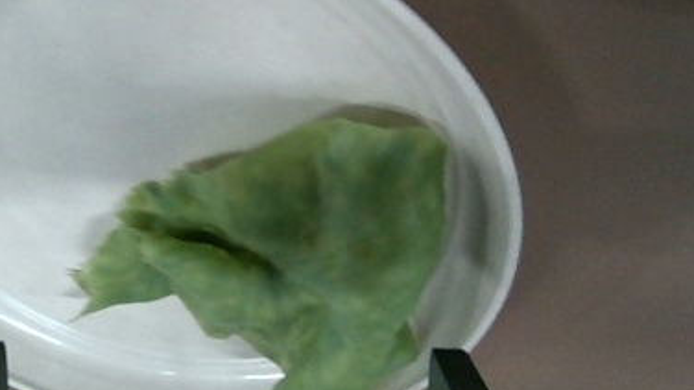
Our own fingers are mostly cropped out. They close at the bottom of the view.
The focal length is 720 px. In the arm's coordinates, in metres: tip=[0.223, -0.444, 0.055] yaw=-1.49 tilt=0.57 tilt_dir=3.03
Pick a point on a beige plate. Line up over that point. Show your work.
Beige plate: at (2, 85)
Spot straight below the gripper: (243, 247)
Offset right in the image ≈ -0.068 m
Offset up in the image ≈ 0.037 m
Image right, in the arm's axes = (cos(yaw), sin(yaw)) = (cos(-1.49), sin(-1.49)) = (0.081, -0.997)
Image up, in the arm's axes = (-sin(yaw), cos(yaw)) = (0.997, 0.081)
Move = offset right · image right + offset up · image up = -0.068 · (0.081, -0.997) + 0.037 · (0.997, 0.081) = (0.031, 0.071) m
Target = tip + move = (0.223, -0.444) + (0.031, 0.071) = (0.254, -0.373) m
Length of the move = √(0.031² + 0.071²) = 0.077 m
Already lined up (within 0.02 m)? 0.077 ≥ 0.02, so no
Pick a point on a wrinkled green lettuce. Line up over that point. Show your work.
Wrinkled green lettuce: at (296, 252)
Spot straight below the gripper: (243, 247)
Offset right in the image ≈ 0.015 m
Offset up in the image ≈ 0.003 m
Image right, in the arm's axes = (cos(yaw), sin(yaw)) = (cos(-1.49), sin(-1.49)) = (0.081, -0.997)
Image up, in the arm's axes = (-sin(yaw), cos(yaw)) = (0.997, 0.081)
Move = offset right · image right + offset up · image up = 0.015 · (0.081, -0.997) + 0.003 · (0.997, 0.081) = (0.004, -0.015) m
Target = tip + move = (0.223, -0.444) + (0.004, -0.015) = (0.227, -0.459) m
Length of the move = √(0.004² + (-0.015)²) = 0.016 m
Already lined up (within 0.02 m)? 0.016 < 0.02, so yes
